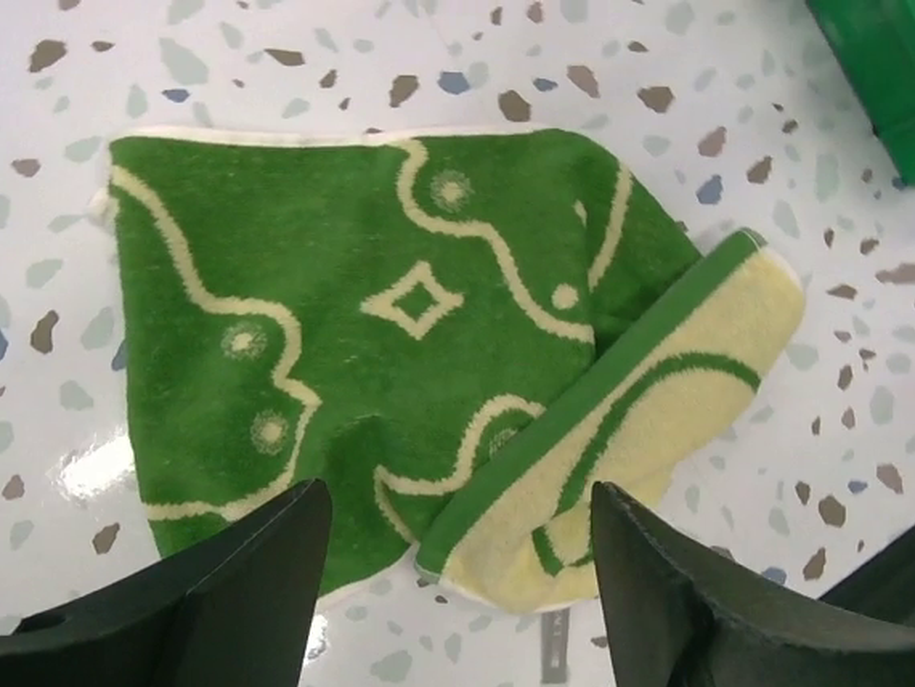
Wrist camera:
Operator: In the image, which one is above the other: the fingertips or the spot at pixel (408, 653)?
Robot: the fingertips
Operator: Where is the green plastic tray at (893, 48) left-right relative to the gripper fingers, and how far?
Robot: right: 21.1 cm
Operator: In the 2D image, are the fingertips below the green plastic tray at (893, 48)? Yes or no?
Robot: yes
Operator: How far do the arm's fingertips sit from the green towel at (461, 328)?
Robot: ~16.6 cm
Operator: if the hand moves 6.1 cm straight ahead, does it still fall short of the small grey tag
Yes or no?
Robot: no
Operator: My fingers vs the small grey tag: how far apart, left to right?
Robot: right: 4.0 cm
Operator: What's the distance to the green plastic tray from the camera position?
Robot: ~31.0 cm
